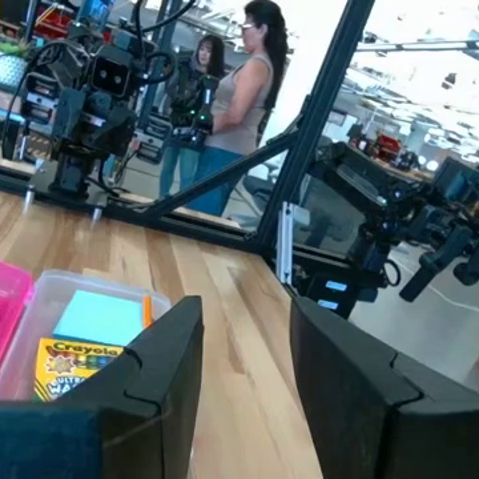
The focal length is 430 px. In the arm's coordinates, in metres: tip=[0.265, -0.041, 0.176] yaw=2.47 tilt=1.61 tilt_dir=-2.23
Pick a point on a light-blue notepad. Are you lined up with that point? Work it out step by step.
Light-blue notepad: pixel (100, 318)
Spot straight below the gripper: below the image
Gap right in the image ≈ -0.065 m
Gap up in the image ≈ 0.251 m
Image right, in the arm's axes = (cos(yaw), sin(yaw)) = (cos(2.47), sin(2.47)) = (-0.783, 0.622)
Image up, in the arm's axes = (-sin(yaw), cos(yaw)) = (-0.622, -0.783)
Move = gap right × image right + gap up × image up = -0.065 × (-0.783, 0.622) + 0.251 × (-0.622, -0.783) = (-0.105, -0.237) m
Target = tip + move = (0.265, -0.041) + (-0.105, -0.237) = (0.160, -0.278) m
Distance to move = √((-0.105)² + (-0.237)²) = 0.259 m
Lined up (within 0.02 m)? 0.259 ≥ 0.02, so no
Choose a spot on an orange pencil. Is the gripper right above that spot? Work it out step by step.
Orange pencil: pixel (148, 300)
Spot straight below the gripper: below the image
Gap right in the image ≈ -0.030 m
Gap up in the image ≈ 0.299 m
Image right, in the arm's axes = (cos(yaw), sin(yaw)) = (cos(2.47), sin(2.47)) = (-0.783, 0.622)
Image up, in the arm's axes = (-sin(yaw), cos(yaw)) = (-0.622, -0.783)
Move = gap right × image right + gap up × image up = -0.030 × (-0.783, 0.622) + 0.299 × (-0.622, -0.783) = (-0.162, -0.253) m
Target = tip + move = (0.265, -0.041) + (-0.162, -0.253) = (0.103, -0.294) m
Distance to move = √((-0.162)² + (-0.253)²) = 0.300 m
Lined up (within 0.02 m)? 0.300 ≥ 0.02, so no
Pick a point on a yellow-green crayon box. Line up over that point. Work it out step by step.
Yellow-green crayon box: pixel (71, 359)
Spot straight below the gripper: below the image
Gap right in the image ≈ -0.070 m
Gap up in the image ≈ 0.176 m
Image right, in the arm's axes = (cos(yaw), sin(yaw)) = (cos(2.47), sin(2.47)) = (-0.783, 0.622)
Image up, in the arm's axes = (-sin(yaw), cos(yaw)) = (-0.622, -0.783)
Move = gap right × image right + gap up × image up = -0.070 × (-0.783, 0.622) + 0.176 × (-0.622, -0.783) = (-0.055, -0.181) m
Target = tip + move = (0.265, -0.041) + (-0.055, -0.181) = (0.210, -0.222) m
Distance to move = √((-0.055)² + (-0.181)²) = 0.189 m
Lined up already (within 0.02 m)? 0.189 ≥ 0.02, so no
